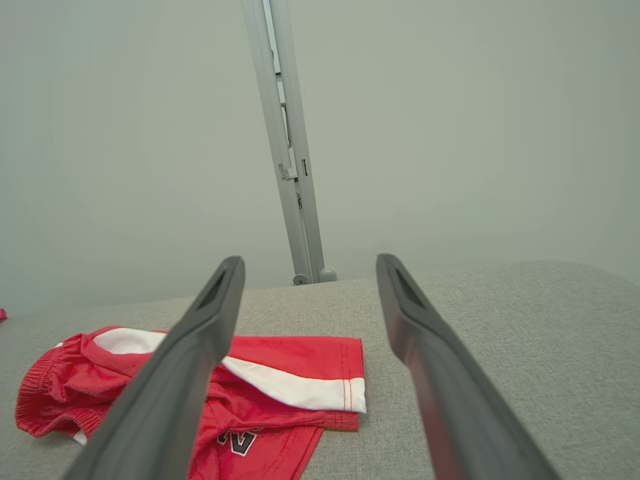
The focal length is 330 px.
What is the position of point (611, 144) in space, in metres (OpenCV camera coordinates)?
(0.567, -0.187, 0.655)

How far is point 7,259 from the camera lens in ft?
2.581

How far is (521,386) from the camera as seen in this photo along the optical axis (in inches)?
10.66

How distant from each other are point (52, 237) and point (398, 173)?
2.753ft

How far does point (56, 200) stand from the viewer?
0.725 m

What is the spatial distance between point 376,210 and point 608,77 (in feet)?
1.589

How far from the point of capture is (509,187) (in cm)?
69.5

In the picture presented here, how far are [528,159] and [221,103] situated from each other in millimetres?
622

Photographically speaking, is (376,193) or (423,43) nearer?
(423,43)

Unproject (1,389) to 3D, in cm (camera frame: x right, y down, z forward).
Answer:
(-35.3, 16.6, 33.0)

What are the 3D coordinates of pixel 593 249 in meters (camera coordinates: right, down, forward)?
(0.594, 0.019, 0.735)

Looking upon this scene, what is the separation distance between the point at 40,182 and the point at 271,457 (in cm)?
83.1

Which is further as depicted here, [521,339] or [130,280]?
[130,280]

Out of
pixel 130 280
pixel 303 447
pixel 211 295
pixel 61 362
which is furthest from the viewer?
pixel 130 280

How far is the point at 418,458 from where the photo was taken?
226 millimetres

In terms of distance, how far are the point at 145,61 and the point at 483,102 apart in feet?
2.164

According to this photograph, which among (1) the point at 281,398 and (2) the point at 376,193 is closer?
(1) the point at 281,398

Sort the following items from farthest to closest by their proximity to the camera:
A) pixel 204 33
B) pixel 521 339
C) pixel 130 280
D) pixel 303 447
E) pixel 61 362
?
pixel 130 280, pixel 204 33, pixel 521 339, pixel 61 362, pixel 303 447

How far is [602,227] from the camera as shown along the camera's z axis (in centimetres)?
71.6

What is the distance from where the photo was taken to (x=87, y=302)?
82.6cm

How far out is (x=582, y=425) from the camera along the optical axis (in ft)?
0.769

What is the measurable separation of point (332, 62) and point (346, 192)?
254mm

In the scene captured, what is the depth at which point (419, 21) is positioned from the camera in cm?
59.2
